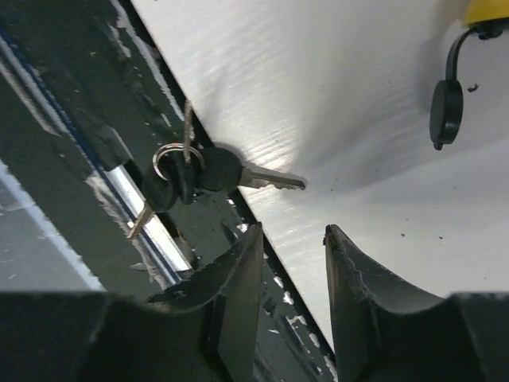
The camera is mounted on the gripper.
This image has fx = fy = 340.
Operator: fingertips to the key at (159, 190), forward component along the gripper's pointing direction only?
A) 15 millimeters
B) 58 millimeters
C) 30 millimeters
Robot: C
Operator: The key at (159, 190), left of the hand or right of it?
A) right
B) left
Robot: B
